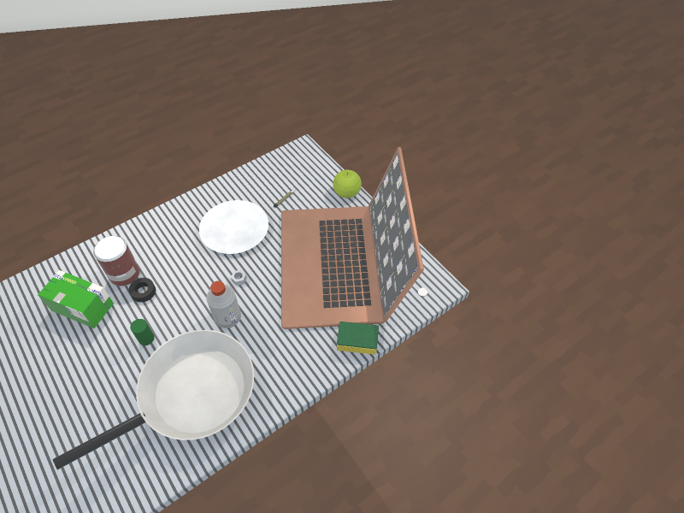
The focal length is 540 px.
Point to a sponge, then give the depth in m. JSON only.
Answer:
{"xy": [357, 338], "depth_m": 1.184}

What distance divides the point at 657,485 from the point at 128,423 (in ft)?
5.374

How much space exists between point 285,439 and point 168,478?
0.811 meters

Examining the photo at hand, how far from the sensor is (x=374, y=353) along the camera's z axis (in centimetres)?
119.1

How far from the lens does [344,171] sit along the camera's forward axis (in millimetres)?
1434

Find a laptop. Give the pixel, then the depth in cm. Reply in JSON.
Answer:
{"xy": [350, 257], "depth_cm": 133.8}

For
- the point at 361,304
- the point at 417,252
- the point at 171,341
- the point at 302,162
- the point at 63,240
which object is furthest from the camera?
the point at 63,240

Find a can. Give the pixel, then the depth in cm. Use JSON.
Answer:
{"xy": [116, 260], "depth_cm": 122.1}

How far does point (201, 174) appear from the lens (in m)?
2.544

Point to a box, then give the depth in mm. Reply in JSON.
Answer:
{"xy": [76, 298], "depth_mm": 1196}

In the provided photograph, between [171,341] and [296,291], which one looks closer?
[171,341]

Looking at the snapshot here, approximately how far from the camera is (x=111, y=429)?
1.044m

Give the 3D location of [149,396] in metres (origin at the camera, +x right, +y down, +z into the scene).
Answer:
(-0.400, 0.290, 1.120)

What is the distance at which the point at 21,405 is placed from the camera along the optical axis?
1.127 meters

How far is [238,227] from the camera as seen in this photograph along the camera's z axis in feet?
4.609

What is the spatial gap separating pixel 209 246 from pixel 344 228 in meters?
0.344

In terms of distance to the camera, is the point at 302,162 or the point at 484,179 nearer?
the point at 302,162

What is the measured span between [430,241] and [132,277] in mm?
1353

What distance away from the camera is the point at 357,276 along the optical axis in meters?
1.304

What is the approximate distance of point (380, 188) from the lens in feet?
4.450

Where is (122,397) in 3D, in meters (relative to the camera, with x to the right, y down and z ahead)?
(-0.463, 0.297, 1.139)
